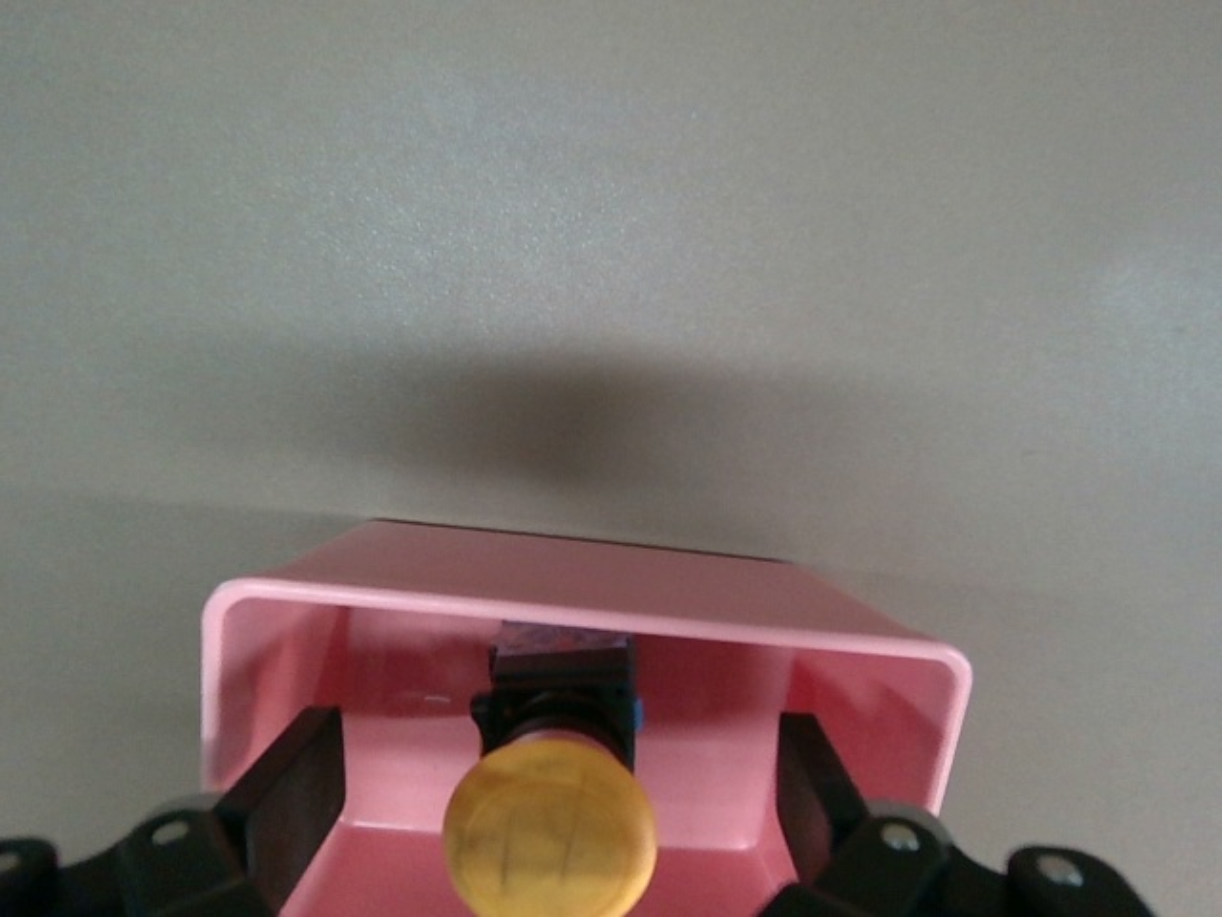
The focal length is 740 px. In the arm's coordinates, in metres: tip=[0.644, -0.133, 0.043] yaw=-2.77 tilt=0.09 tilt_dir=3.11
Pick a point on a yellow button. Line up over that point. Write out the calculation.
Yellow button: at (548, 820)
Where the gripper would land: (567, 730)
Offset right in the image ≈ -0.004 m
Offset up in the image ≈ 0.004 m
Image right, in the arm's axes = (cos(yaw), sin(yaw)) = (cos(-2.77), sin(-2.77)) = (-0.932, -0.363)
Image up, in the arm's axes = (-sin(yaw), cos(yaw)) = (0.363, -0.932)
Move = offset right × image right + offset up × image up = -0.004 × (-0.932, -0.363) + 0.004 × (0.363, -0.932) = (0.005, -0.002) m
New position = tip + move = (0.644, -0.133) + (0.005, -0.002) = (0.649, -0.135) m
Distance to move = √(0.005² + (-0.002)²) = 0.005 m
Lined up to begin with (within 0.02 m)? 0.005 < 0.02, so yes
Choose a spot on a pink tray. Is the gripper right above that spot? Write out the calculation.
Pink tray: at (375, 625)
Where the gripper would land: (567, 730)
Offset right in the image ≈ -0.051 m
Offset up in the image ≈ 0.009 m
Image right, in the arm's axes = (cos(yaw), sin(yaw)) = (cos(-2.77), sin(-2.77)) = (-0.932, -0.363)
Image up, in the arm's axes = (-sin(yaw), cos(yaw)) = (0.363, -0.932)
Move = offset right × image right + offset up × image up = -0.051 × (-0.932, -0.363) + 0.009 × (0.363, -0.932) = (0.051, 0.010) m
New position = tip + move = (0.644, -0.133) + (0.051, 0.010) = (0.695, -0.123) m
Distance to move = √(0.051² + 0.010²) = 0.052 m
Lined up (within 0.02 m)? 0.052 ≥ 0.02, so no
